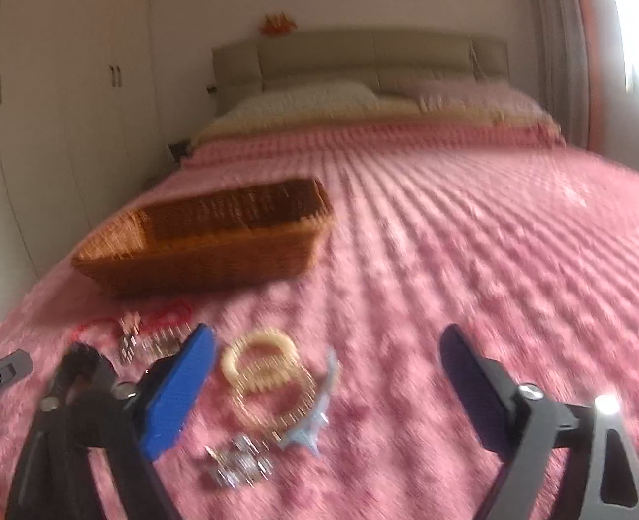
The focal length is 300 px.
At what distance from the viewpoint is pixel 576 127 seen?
1.317 m

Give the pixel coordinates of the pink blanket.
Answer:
[504,274]

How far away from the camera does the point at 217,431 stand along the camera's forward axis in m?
0.157

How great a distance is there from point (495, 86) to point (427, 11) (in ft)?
2.535

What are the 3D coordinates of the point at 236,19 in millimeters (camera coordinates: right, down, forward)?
(-554, -1536, 1450)

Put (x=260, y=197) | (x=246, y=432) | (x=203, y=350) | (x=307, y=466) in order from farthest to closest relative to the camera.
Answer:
(x=260, y=197), (x=246, y=432), (x=307, y=466), (x=203, y=350)

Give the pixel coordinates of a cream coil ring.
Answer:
(260,358)

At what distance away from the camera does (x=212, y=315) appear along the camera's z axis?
25.7 centimetres

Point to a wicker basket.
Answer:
[213, 240]

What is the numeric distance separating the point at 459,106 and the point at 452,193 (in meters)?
0.904

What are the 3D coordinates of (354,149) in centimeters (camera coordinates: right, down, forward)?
(10.9, -35.0, 91.4)

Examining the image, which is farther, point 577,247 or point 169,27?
point 169,27

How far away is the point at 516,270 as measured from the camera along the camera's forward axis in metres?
0.260

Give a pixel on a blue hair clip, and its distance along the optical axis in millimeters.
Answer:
[317,417], 163 millimeters

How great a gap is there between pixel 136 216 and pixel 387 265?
359mm

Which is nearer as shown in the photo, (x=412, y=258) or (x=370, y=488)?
(x=370, y=488)

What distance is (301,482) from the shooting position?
127mm

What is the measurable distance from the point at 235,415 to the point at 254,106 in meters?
1.309

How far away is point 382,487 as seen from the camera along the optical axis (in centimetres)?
12.0

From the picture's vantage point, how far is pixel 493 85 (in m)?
1.207

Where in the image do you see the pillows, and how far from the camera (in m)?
[321,96], 1.160 m

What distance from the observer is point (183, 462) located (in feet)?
0.446
